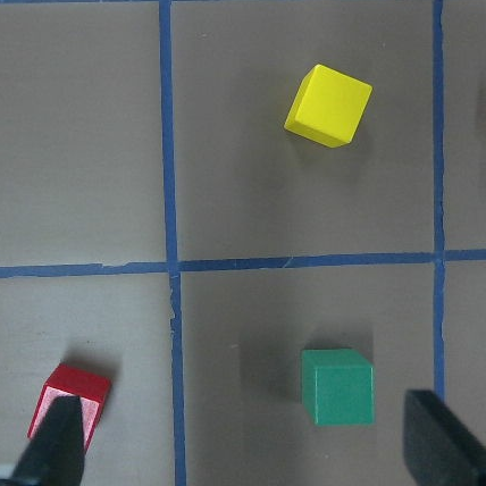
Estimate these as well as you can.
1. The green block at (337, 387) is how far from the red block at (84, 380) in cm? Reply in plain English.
distance from the red block at (84, 380) to the green block at (337, 387) is roughly 21.6 cm
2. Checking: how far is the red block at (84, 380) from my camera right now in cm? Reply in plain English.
The image puts the red block at (84, 380) at a depth of 45.9 cm.
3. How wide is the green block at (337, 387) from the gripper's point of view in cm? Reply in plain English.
In reality, the green block at (337, 387) is 6.3 cm wide.
